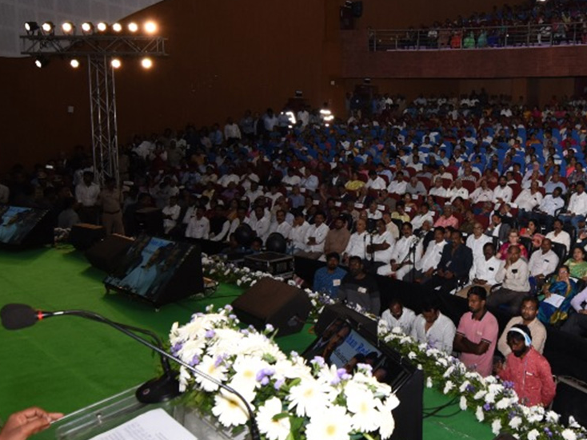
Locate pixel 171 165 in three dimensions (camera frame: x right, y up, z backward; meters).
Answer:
(-2.68, 1.19, -15.10)

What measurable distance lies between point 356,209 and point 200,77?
877 cm

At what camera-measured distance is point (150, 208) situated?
39.3ft

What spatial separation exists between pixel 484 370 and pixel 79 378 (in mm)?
3360

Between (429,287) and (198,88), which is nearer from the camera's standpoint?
(429,287)

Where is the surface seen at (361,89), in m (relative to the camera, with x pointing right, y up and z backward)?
(2.11, 4.03, -21.71)

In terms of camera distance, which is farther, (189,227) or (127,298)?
(189,227)

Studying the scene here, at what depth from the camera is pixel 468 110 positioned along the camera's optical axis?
20.0 metres

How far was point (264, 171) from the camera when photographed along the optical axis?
14.4 meters

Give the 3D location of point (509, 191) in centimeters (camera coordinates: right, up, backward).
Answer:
(349, 46, -1134)

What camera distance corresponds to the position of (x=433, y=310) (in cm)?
621

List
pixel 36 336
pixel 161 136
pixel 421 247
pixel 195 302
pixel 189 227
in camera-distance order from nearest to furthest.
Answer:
pixel 36 336, pixel 195 302, pixel 421 247, pixel 189 227, pixel 161 136

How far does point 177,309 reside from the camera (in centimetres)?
549

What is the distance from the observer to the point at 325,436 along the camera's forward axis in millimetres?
1749

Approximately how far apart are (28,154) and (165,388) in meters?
13.6

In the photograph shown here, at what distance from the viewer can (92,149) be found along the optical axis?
13.9 metres

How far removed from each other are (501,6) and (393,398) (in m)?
26.1

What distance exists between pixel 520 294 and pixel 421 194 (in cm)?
476

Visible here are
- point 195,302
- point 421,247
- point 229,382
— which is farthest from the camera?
point 421,247

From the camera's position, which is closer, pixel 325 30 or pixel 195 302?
pixel 195 302

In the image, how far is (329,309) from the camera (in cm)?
401

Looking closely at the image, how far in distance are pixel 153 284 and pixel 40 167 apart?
9.81 metres

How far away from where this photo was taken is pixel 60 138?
15.1 meters
